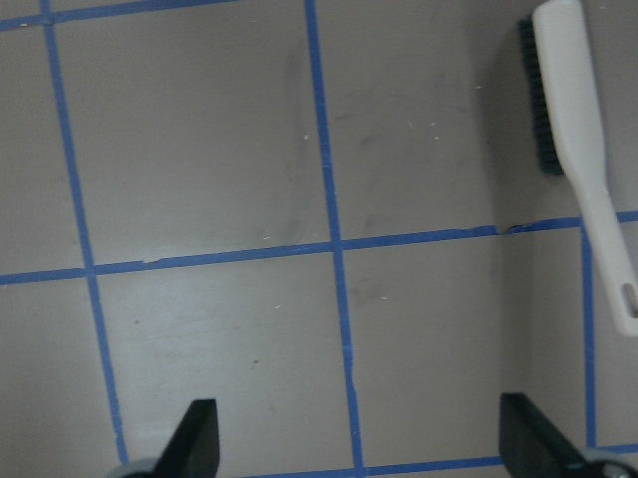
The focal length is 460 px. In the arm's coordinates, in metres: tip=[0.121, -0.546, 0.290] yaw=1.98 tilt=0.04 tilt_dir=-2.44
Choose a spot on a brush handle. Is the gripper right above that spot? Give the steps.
Brush handle: at (614, 268)
Where the gripper would land: (339, 279)
Offset right in the picture ≈ 0.216 m
Offset up in the picture ≈ 0.018 m
Picture right, in the arm's axes = (cos(yaw), sin(yaw)) = (cos(1.98), sin(1.98)) = (-0.398, 0.917)
Picture up, in the arm's axes = (-sin(yaw), cos(yaw)) = (-0.917, -0.398)
Move = offset right * picture right + offset up * picture up = 0.216 * (-0.398, 0.917) + 0.018 * (-0.917, -0.398) = (-0.102, 0.191) m
Target = tip + move = (0.121, -0.546) + (-0.102, 0.191) = (0.019, -0.355) m
Distance to move = sqrt((-0.102)^2 + 0.191^2) = 0.217 m
Lined up (within 0.02 m)? 0.217 >= 0.02, so no
